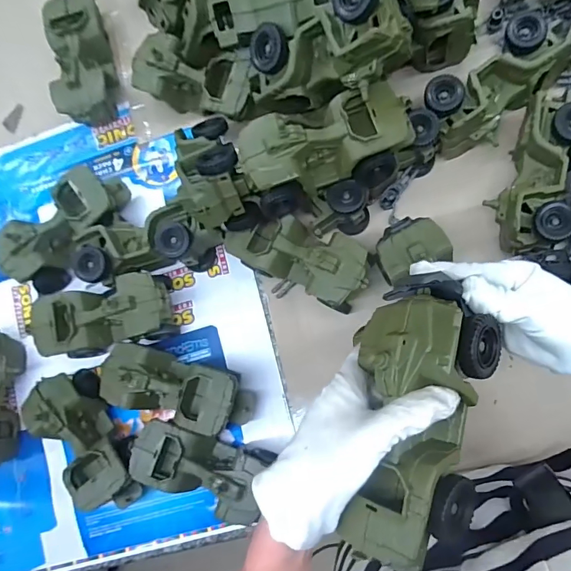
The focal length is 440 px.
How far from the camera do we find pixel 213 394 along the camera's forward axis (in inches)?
20.39

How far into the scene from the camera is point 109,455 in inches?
21.21

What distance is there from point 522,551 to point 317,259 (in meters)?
0.348

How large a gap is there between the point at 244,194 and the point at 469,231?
0.941ft

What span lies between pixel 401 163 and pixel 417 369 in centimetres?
35.0

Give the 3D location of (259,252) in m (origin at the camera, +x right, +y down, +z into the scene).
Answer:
(-0.027, -0.034, 0.552)

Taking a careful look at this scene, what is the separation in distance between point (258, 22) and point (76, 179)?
300 millimetres

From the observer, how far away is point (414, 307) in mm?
288

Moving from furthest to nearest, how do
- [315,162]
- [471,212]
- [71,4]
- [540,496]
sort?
[71,4] → [471,212] → [315,162] → [540,496]

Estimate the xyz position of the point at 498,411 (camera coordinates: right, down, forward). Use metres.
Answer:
(0.262, 0.155, 0.486)

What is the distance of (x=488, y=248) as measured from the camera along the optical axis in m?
0.537

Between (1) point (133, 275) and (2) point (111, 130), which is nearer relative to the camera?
(1) point (133, 275)

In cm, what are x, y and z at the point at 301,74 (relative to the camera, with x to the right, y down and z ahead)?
(2.3, -21.5, 50.1)

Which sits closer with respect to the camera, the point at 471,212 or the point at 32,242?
the point at 471,212

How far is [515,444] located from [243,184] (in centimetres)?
43.7

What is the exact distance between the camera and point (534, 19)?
50.5 cm

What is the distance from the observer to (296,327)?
1.913ft

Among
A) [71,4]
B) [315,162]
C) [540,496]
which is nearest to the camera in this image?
[540,496]

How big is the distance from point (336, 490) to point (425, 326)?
4.72 inches

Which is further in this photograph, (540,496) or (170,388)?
(170,388)

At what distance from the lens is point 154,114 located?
0.702 m

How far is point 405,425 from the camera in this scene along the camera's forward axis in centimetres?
25.3

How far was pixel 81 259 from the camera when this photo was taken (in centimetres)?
59.1
